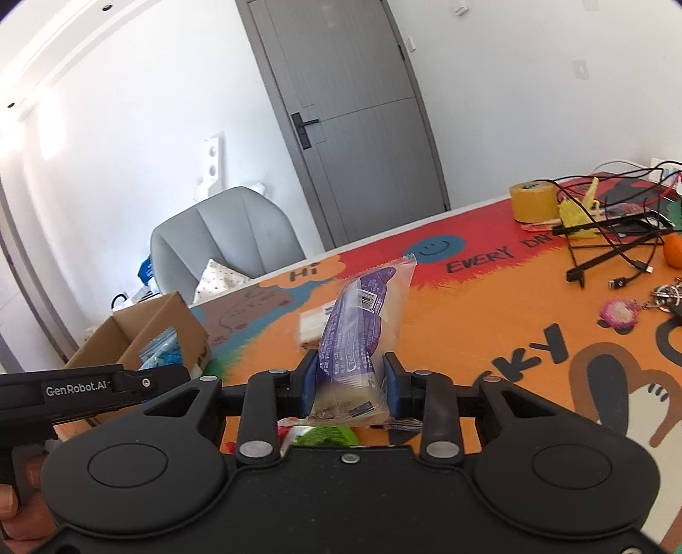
distance camera to the purple packet @ (362, 324):
0.14 meters
depth at the surface at (249, 180):
1.81 meters
further back: the surface at (249, 357) or the surface at (152, 254):
the surface at (152, 254)
real distance the purple packet @ (362, 324) to the surface at (510, 84):
1.11 meters
depth reading for the surface at (400, 118):
1.74 meters
depth of the surface at (510, 84):
0.83 meters
farther-by the surface at (374, 171) vs the surface at (434, 39):
0.71 meters
